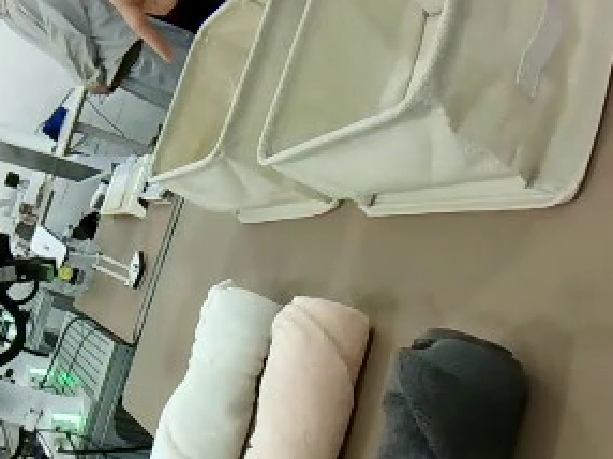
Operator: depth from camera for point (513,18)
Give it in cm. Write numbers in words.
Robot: forty-five centimetres
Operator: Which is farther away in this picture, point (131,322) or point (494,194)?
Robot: point (131,322)
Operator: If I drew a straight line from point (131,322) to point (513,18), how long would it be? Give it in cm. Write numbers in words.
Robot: one hundred ninety-three centimetres
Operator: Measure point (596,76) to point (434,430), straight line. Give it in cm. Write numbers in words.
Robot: twenty-five centimetres
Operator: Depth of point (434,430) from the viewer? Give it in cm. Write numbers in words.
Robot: forty-one centimetres
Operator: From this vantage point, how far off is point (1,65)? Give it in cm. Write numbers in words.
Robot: four hundred forty-four centimetres
